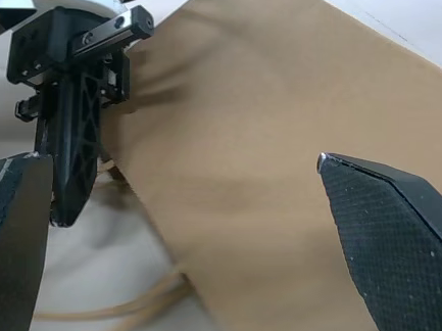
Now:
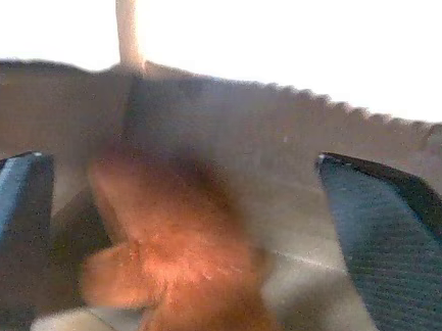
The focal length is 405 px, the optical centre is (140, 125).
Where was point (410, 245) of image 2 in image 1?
on the gripper
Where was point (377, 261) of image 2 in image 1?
on the gripper
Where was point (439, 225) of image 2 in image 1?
on the gripper
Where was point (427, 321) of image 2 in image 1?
on the gripper
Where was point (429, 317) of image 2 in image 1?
on the gripper
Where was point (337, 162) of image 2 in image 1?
on the gripper
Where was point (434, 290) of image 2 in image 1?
on the gripper
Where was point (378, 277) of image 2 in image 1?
on the gripper
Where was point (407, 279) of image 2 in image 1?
on the gripper
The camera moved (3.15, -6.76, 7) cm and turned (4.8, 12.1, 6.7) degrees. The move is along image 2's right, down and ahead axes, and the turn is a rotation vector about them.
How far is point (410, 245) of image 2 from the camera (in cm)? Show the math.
In image 1: it moves with the camera, so can't triangulate
Depth ≈ 6.8 cm
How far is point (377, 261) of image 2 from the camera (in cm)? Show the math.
In image 1: it moves with the camera, so can't triangulate
Depth ≈ 7.9 cm
